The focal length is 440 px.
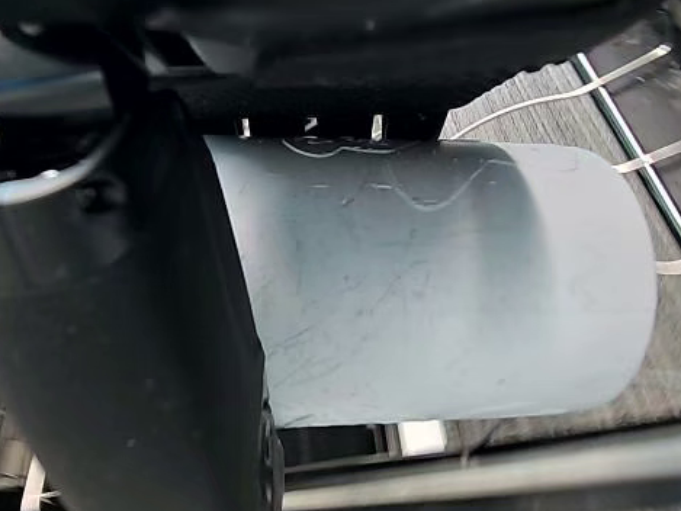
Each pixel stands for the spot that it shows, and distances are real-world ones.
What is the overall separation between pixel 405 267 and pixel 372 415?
0.104 ft

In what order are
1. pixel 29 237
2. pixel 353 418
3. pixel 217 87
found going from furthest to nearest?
pixel 353 418 > pixel 217 87 > pixel 29 237

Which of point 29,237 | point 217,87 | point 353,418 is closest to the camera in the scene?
point 29,237

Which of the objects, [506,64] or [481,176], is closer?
[506,64]

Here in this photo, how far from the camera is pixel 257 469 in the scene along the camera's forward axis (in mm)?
72

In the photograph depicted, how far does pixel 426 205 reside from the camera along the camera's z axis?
9.1 centimetres

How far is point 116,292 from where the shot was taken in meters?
0.049

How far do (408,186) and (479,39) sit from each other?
0.142 feet

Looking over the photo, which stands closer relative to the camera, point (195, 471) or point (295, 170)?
point (195, 471)

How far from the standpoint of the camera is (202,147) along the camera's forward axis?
6.4 centimetres

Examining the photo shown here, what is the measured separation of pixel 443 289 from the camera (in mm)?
91

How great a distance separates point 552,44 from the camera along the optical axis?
0.051m

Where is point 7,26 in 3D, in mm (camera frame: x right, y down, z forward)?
(-35, -24, 43)

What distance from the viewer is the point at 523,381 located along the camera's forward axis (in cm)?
9.7

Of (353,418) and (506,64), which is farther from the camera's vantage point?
(353,418)

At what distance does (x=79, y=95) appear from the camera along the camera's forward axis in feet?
0.152

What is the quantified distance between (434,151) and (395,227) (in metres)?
0.019

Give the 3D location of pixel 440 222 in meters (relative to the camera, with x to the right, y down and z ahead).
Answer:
(0.020, -0.007, 0.091)

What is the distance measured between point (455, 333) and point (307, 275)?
33mm

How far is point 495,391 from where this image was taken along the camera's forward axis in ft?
0.317

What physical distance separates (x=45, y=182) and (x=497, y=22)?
4.9cm

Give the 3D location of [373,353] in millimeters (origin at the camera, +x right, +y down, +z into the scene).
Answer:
(6, 20, 89)
